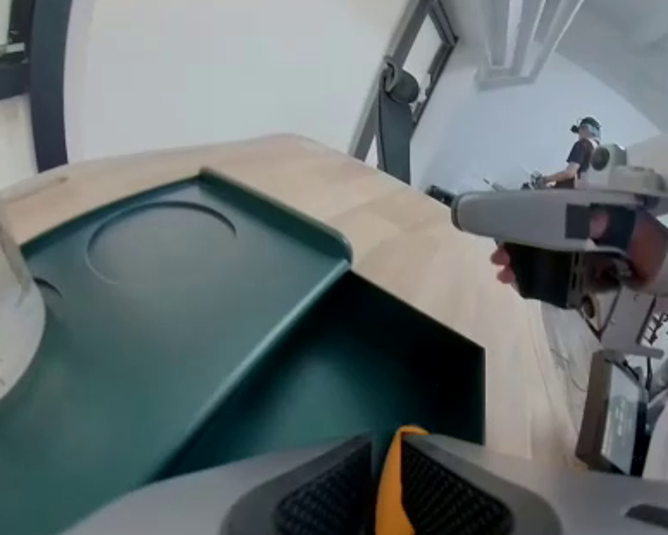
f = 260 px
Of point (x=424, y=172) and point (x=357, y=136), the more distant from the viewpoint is point (x=424, y=172).
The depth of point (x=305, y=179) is 453 mm.
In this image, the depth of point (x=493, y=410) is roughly 168 mm.
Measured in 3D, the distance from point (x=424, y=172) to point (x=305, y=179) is 2251 mm.
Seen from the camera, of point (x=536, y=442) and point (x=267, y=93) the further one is point (x=267, y=93).
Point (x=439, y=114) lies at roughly 2068 mm from the camera.
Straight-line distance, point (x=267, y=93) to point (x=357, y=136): 857 mm.
